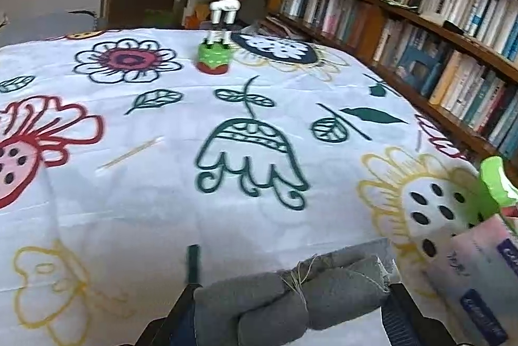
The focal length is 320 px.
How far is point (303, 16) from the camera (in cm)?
148.0
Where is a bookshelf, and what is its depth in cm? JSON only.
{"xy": [479, 44], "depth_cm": 82.0}
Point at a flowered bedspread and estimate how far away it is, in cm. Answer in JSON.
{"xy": [139, 201], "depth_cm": 20.9}
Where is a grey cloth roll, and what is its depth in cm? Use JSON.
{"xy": [291, 314], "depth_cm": 10.8}
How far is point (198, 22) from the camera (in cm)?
231.5
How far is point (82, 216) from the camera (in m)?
0.18
